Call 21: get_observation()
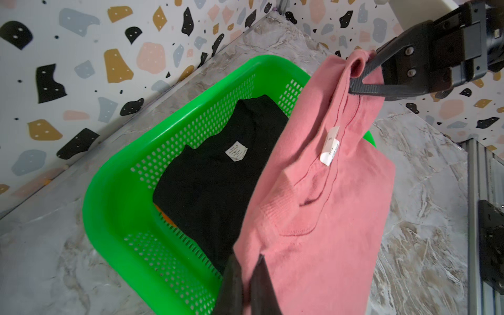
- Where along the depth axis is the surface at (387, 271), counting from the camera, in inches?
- Roughly 12.8 inches.
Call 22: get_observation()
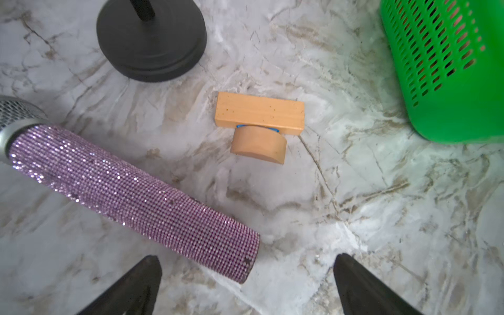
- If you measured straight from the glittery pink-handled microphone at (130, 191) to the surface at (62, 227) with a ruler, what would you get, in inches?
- Roughly 3.2 inches.
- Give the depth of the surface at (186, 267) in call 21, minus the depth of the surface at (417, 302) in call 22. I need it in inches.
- 3.7 inches.
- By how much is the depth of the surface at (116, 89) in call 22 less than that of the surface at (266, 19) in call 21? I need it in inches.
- 13.2 inches.
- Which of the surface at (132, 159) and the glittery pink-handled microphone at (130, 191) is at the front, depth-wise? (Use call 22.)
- The glittery pink-handled microphone at (130, 191).
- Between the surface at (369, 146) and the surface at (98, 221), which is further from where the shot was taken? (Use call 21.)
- The surface at (369, 146).
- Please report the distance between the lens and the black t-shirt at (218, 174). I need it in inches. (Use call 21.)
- Roughly 10.1 inches.
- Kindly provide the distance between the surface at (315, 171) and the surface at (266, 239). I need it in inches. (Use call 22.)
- Roughly 3.0 inches.
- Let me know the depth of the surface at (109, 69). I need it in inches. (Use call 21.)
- Roughly 9.9 inches.
